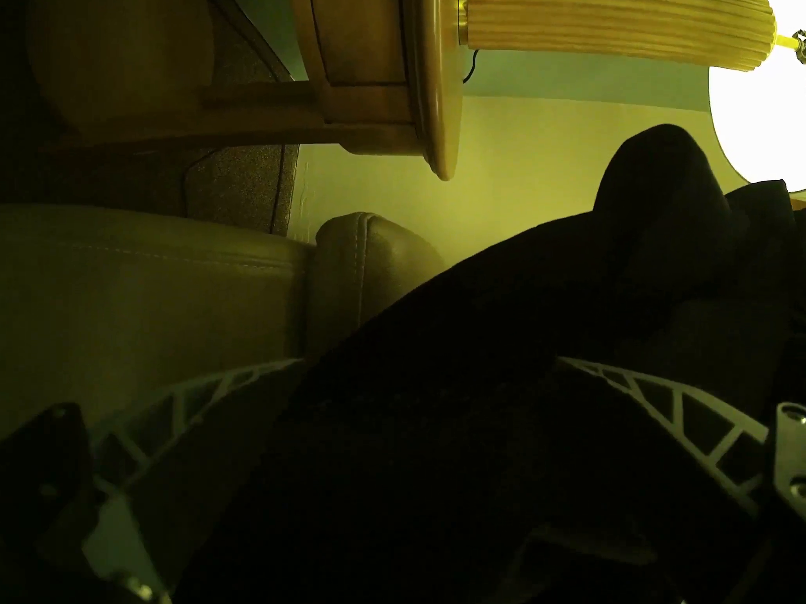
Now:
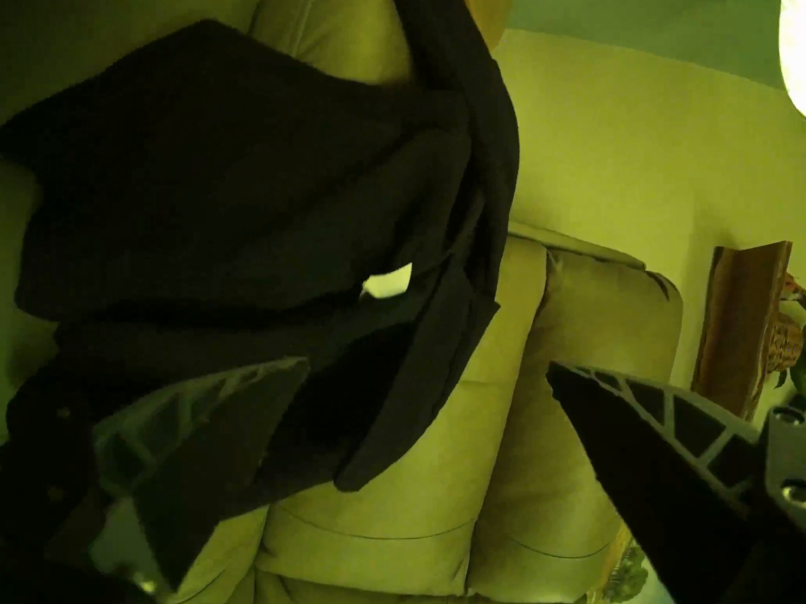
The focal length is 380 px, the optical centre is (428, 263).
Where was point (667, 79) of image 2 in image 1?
[597, 123]
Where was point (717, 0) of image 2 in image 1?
hidden
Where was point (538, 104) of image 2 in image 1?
[483, 165]
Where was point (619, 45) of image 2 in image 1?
[548, 98]
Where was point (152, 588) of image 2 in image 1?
on the gripper
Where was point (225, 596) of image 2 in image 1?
out of view
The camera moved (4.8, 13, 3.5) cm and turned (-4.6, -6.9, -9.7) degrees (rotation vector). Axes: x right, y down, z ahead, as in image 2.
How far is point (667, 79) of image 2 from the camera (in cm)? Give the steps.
In image 1: (597, 123)
Lens distortion: too large to triangulate
Depth by eye ~ 115.7 cm
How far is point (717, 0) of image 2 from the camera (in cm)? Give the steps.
In image 1: hidden, so can't triangulate
Depth by eye ~ 84.6 cm
